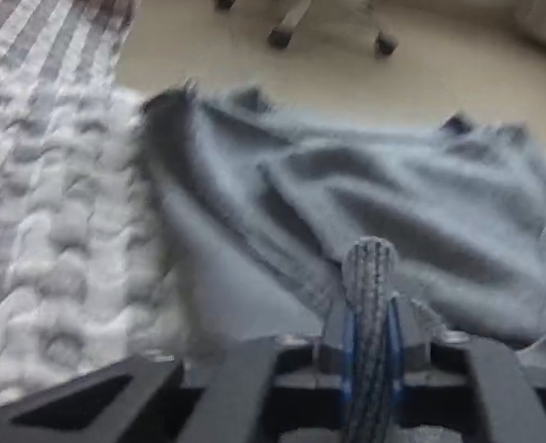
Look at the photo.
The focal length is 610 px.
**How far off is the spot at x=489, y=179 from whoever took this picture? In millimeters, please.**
approximately 343 millimeters

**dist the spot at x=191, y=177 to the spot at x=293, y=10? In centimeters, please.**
approximately 149.5 centimeters

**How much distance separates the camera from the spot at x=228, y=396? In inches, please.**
approximately 3.2 inches

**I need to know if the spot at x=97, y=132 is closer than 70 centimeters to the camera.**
yes

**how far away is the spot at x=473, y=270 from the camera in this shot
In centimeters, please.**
approximately 26.5 centimeters

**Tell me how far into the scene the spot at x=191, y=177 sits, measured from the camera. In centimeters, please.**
approximately 29.3 centimeters

